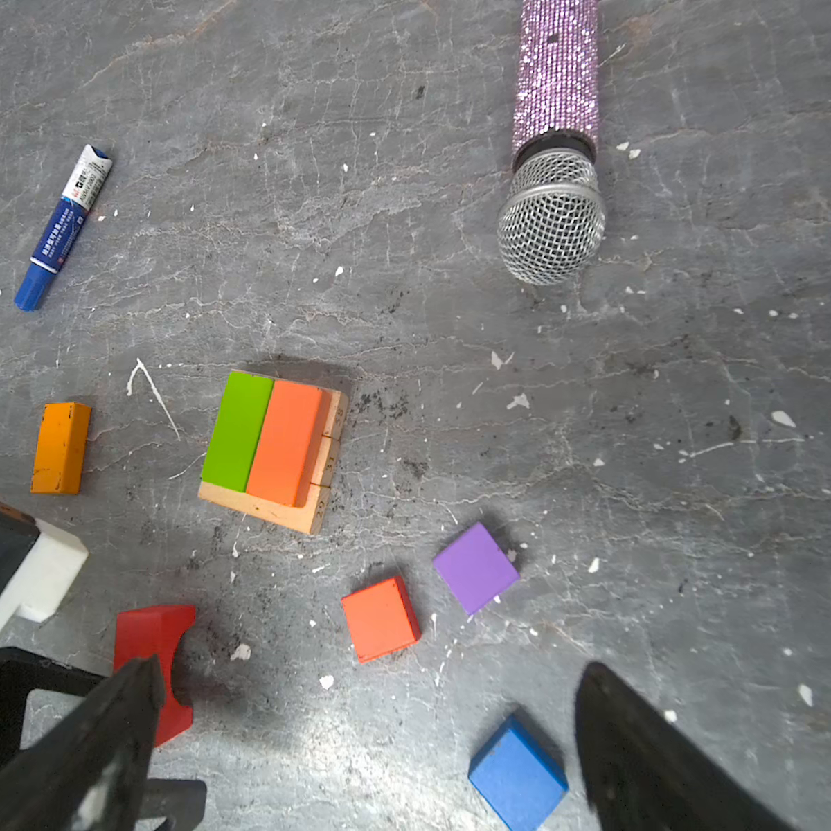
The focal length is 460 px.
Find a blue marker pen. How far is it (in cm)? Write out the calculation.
Pixel: (93, 165)
Opposite edges: (22, 309), (101, 152)
Span in the image = √((101 - 22)² + (309 - 152)²) = 176 px
True span ≈ 12.9 cm
Distance from the camera = focal length · true span / span in the image = 460 · 12.9 / 176 = 33.7 cm
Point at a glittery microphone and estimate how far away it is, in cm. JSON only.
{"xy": [550, 223], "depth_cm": 20.8}
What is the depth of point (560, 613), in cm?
21.6
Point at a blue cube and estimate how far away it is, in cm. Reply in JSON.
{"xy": [517, 777], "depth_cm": 19.5}
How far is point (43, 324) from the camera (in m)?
0.36
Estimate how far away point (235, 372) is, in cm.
26.5
